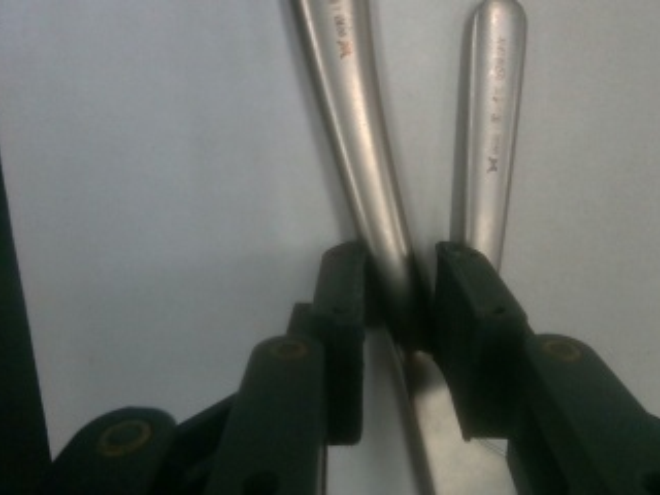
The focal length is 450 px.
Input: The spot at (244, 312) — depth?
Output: 10.8 cm
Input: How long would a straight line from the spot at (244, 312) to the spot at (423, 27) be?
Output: 7.7 cm
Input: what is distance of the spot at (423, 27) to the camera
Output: 9.9 cm
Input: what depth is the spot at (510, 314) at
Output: 6.7 cm
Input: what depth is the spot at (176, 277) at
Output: 10.6 cm
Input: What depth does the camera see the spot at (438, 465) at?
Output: 9.3 cm
